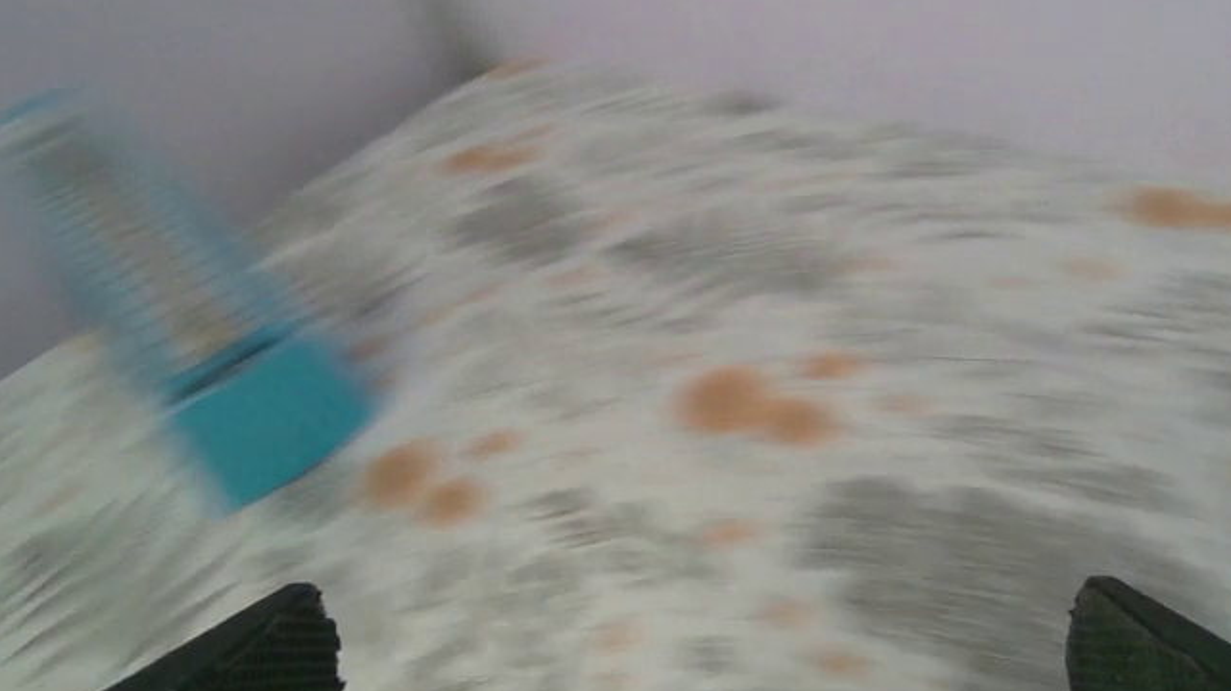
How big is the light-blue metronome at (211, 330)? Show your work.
True size ≈ 20.8 cm
Opposite edges: (38, 96), (312, 467)
Apparent size = √((312 − 38)² + (467 − 96)²) = 461 px
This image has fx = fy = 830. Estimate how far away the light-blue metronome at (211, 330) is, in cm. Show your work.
Depth = focal length × true size / apparent size = 830 × 20.8 / 461 = 37.4 cm
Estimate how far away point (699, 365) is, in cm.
43.6
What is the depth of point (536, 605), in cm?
35.1
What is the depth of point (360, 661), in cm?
34.9
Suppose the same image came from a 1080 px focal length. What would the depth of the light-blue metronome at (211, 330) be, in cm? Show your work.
Depth = focal length × true size / apparent size = 1080 × 20.8 / 461 = 48.7 cm
